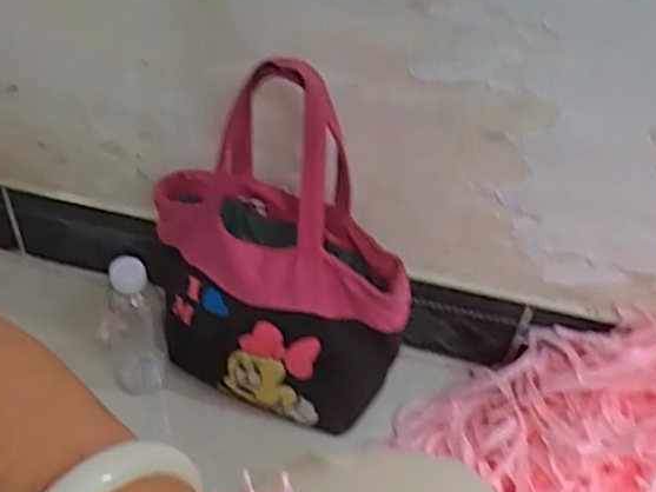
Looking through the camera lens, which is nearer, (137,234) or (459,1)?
(459,1)

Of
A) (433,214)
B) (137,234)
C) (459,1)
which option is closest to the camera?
(459,1)

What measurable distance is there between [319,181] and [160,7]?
0.209 metres

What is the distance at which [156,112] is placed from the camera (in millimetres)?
744

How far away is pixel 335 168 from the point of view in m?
0.656

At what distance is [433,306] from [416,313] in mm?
27

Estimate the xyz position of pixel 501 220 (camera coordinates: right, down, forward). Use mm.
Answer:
(164, -24, 730)

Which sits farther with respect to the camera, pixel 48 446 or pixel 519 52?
pixel 519 52

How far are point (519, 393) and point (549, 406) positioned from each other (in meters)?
0.030

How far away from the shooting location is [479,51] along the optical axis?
62.2 centimetres

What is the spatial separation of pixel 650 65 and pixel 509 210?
177 millimetres

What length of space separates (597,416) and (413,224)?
0.802ft

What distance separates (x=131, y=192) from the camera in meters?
0.802

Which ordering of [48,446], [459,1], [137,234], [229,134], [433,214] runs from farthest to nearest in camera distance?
[137,234] → [433,214] → [229,134] → [459,1] → [48,446]

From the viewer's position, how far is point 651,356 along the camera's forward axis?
2.333 ft

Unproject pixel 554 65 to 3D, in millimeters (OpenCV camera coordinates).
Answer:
(178, -143, 612)

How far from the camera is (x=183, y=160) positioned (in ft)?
2.654

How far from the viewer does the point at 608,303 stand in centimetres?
76.9

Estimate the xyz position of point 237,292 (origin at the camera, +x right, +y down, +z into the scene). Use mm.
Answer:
(-84, 43, 685)

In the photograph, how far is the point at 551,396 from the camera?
0.742 meters

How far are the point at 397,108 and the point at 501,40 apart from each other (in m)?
0.111

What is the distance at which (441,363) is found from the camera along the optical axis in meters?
0.855

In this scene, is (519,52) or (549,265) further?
(549,265)
